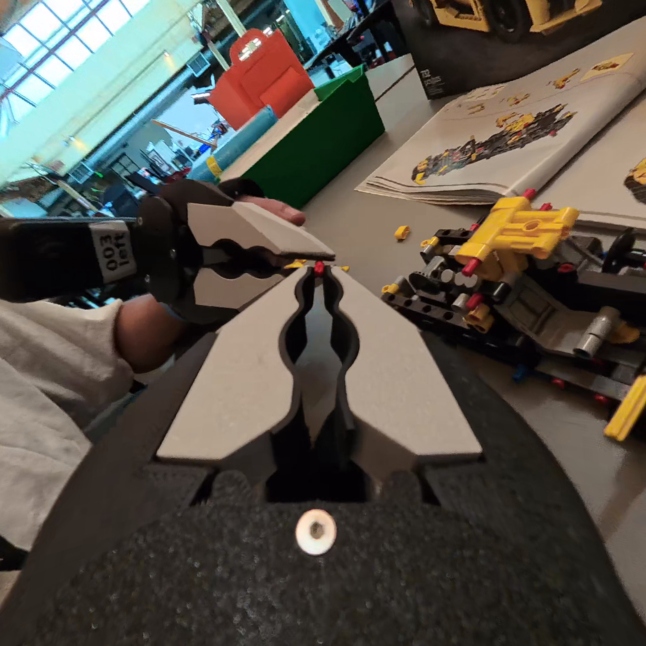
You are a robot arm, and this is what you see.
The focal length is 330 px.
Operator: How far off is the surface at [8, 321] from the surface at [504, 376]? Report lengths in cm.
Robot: ~44.5 centimetres.
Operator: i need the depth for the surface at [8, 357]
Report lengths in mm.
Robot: ~336 millimetres.
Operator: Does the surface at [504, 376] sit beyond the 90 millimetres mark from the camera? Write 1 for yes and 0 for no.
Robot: 1
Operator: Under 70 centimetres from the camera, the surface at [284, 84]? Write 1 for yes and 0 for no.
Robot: 0
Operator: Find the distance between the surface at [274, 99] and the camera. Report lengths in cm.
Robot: ~125.5 centimetres.
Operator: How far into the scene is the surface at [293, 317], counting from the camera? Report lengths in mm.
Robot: ~102 millimetres.
